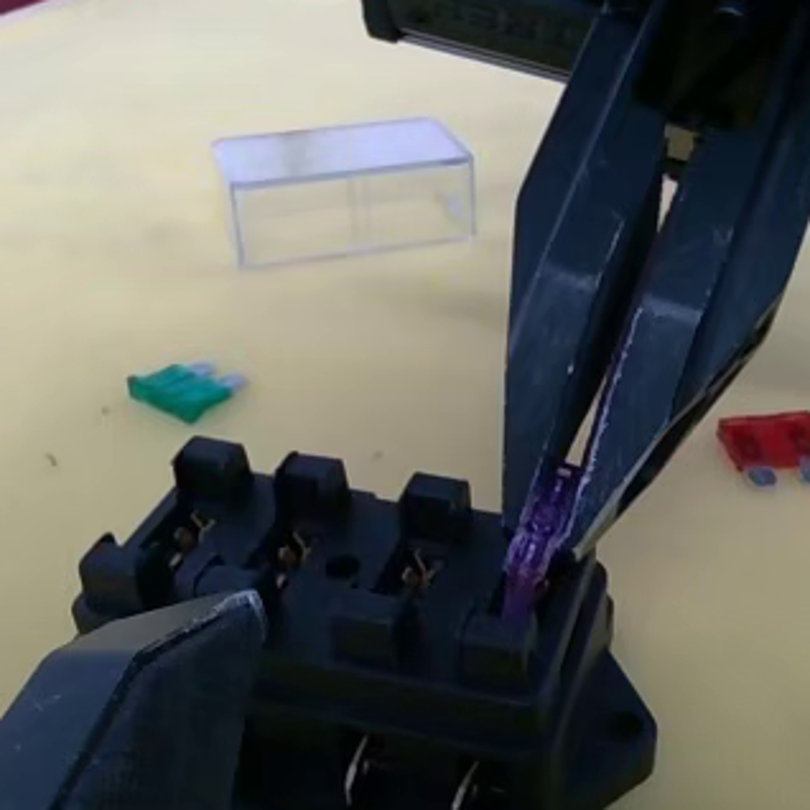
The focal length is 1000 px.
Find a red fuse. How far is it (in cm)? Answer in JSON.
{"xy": [770, 441], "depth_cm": 20.8}
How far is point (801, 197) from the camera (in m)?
0.118
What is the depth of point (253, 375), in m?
0.236
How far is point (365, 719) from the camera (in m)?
0.127
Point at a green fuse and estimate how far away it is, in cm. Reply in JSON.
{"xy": [177, 390], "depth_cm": 22.4}
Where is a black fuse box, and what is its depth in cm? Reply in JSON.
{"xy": [373, 676], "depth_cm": 12.4}
